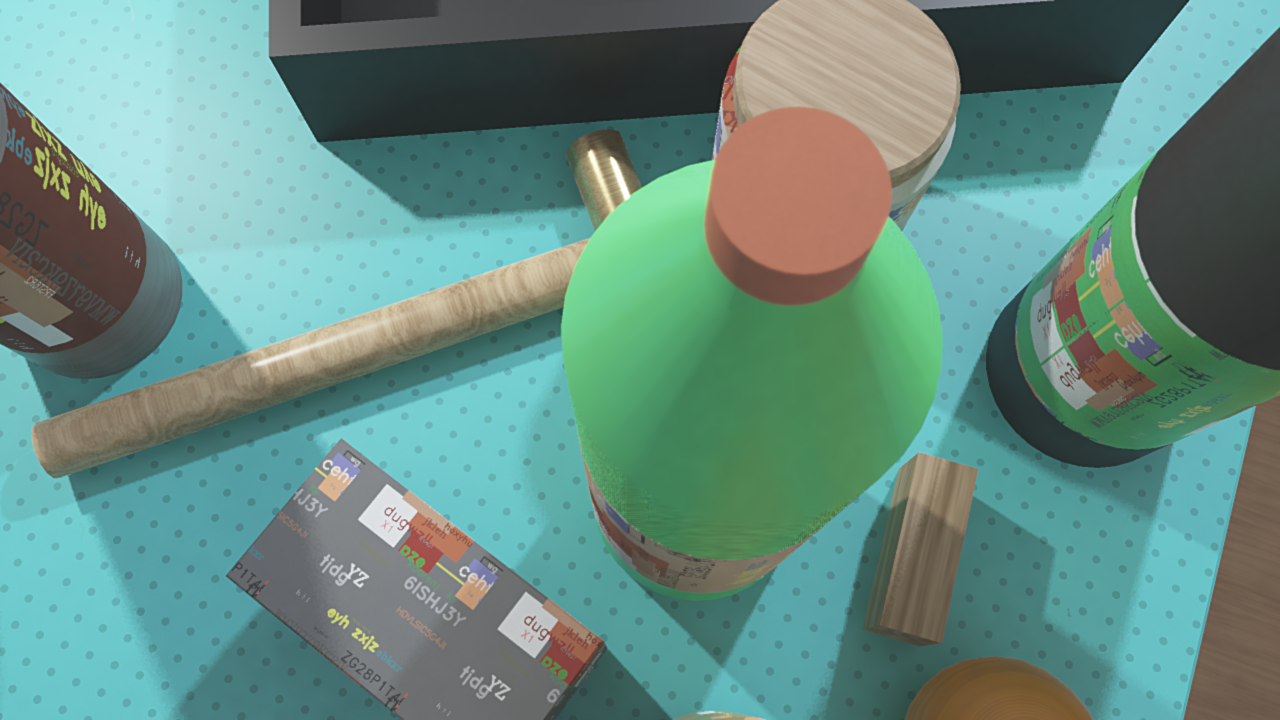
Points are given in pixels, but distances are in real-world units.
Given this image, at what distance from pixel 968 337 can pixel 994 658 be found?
145mm

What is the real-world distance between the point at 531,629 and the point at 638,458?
17.0cm

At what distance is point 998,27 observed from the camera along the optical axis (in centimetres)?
48.7

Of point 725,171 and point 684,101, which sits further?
point 684,101

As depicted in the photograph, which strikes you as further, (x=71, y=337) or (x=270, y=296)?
(x=270, y=296)

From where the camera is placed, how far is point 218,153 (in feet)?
1.739

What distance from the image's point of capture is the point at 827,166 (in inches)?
7.49

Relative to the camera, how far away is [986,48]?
0.503 meters

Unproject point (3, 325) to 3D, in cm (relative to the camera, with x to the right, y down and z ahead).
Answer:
(-23.7, -1.3, 42.7)

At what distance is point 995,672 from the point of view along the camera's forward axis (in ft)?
1.371

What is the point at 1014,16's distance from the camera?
1.574ft

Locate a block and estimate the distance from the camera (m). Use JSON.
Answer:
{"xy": [921, 550], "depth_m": 0.448}

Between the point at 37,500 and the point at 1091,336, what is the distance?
426 millimetres

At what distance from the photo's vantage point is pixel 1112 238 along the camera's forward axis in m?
0.374

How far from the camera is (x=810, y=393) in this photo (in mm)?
224

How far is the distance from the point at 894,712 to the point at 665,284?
30.4cm

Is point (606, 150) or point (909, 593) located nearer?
point (909, 593)

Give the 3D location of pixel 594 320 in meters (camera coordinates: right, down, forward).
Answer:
(-0.010, -0.009, 0.249)

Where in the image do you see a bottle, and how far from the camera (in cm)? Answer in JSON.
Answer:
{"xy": [747, 353], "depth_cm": 21.6}
